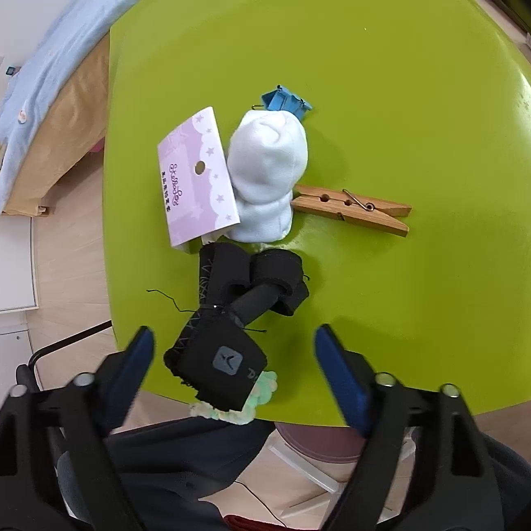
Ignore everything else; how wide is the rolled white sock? 3.2 centimetres
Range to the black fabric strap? 9.5 centimetres
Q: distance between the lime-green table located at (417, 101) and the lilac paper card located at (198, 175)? 13.0 centimetres
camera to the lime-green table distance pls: 8.8 centimetres
